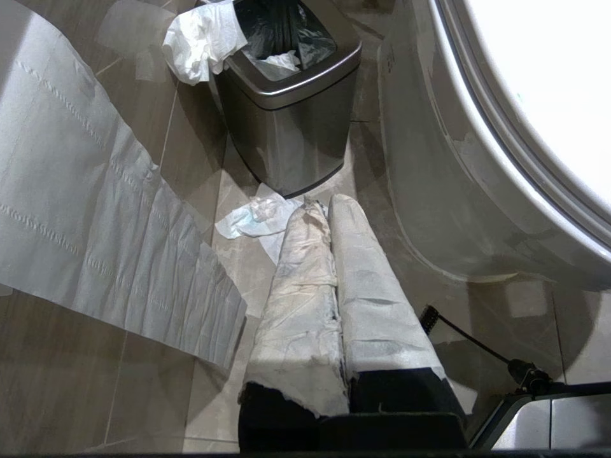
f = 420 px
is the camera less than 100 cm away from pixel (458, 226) Yes.
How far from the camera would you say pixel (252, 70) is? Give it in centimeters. 60.1 cm.
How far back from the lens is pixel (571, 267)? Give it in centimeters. 36.7 cm.
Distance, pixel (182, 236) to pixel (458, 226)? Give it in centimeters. 36.9 cm.
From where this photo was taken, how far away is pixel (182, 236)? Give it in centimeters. 37.1 cm.
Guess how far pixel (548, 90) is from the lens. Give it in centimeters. 34.3 cm.
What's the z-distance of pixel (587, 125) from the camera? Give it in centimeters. 33.1 cm.
